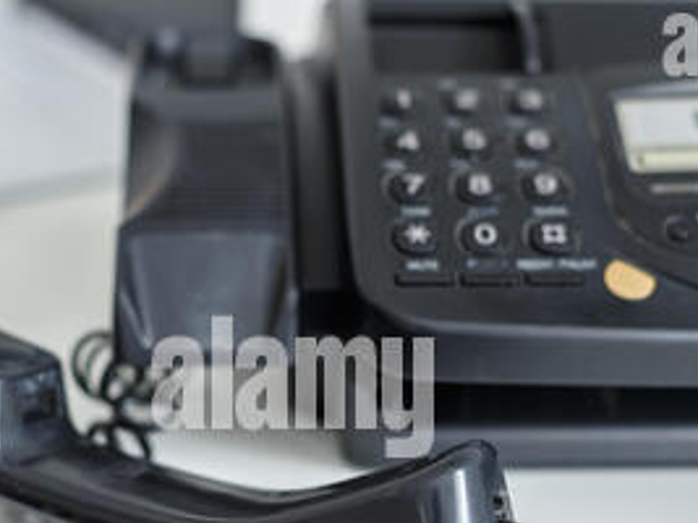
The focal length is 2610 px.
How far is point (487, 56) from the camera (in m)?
1.04
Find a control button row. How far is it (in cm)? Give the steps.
Position in the image: (492, 278)
Endpoints: (396, 278), (584, 278)
Apparent size = 584 - 396 = 188 px
Real size ≈ 6.7 cm
Distance = focal length · real size / apparent size = 2610 · 6.7 / 188 = 93.0 cm
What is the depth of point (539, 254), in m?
0.94
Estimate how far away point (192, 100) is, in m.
1.05
